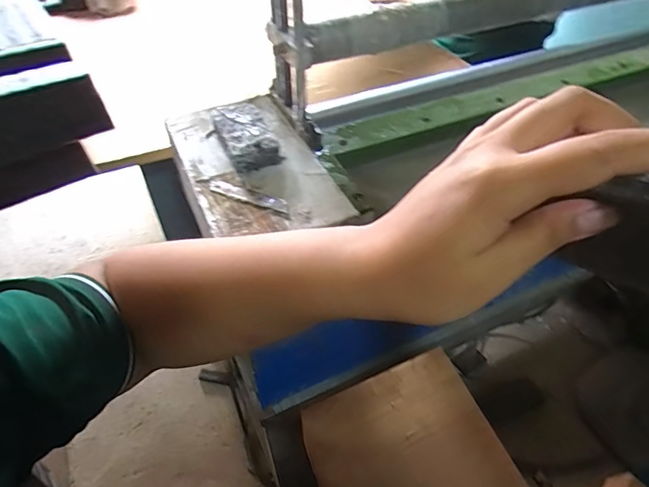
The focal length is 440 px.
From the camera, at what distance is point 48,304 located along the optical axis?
287mm

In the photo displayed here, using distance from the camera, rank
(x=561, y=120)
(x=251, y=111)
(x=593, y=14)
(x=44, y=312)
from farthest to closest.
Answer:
(x=593, y=14)
(x=251, y=111)
(x=44, y=312)
(x=561, y=120)

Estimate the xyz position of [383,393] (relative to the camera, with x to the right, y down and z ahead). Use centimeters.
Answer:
(14.3, 36.2, 106.3)

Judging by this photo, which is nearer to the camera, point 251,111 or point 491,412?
point 251,111

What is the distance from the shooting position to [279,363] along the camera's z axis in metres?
0.663

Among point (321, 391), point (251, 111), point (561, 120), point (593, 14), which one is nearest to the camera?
point (561, 120)

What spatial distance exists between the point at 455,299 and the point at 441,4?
48.4cm

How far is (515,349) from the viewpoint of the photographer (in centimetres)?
132.5

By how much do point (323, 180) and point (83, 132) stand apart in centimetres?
31.0

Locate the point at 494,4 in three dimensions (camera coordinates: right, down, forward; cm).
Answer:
(22.1, -31.1, 57.3)

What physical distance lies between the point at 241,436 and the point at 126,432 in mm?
316

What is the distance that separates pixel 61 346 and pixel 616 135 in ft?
1.039

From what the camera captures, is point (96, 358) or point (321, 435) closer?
point (96, 358)

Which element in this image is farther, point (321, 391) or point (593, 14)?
point (593, 14)

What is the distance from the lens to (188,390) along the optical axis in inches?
49.48

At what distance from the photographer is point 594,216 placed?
0.201 metres

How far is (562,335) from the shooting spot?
4.442ft

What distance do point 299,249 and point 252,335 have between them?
0.249 feet

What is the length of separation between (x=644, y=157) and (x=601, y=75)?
2.159ft

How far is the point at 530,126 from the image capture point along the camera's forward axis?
20.4 cm

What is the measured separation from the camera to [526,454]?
1.092 metres

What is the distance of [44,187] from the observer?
0.591 meters

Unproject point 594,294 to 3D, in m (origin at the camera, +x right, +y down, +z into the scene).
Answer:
(0.823, 0.156, 1.344)
